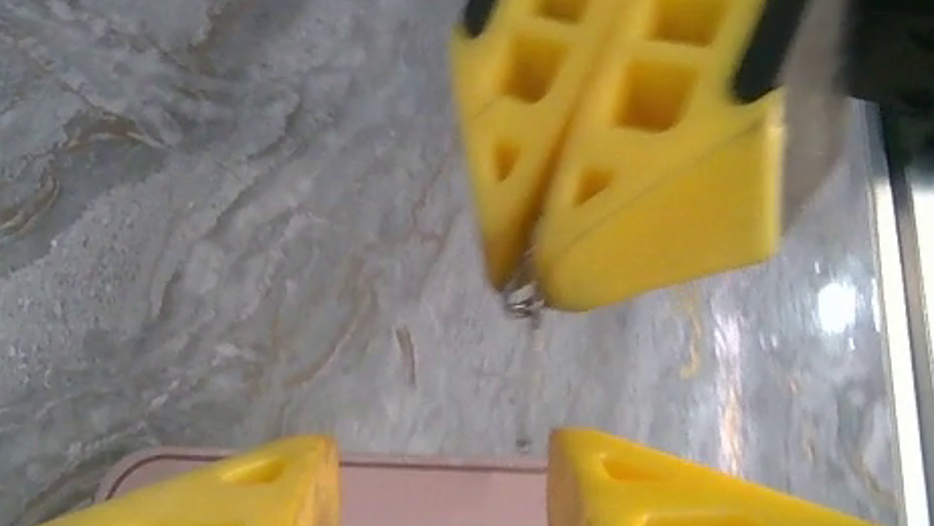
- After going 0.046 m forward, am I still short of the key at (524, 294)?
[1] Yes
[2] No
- 2
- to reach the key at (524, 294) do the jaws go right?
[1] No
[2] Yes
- 2
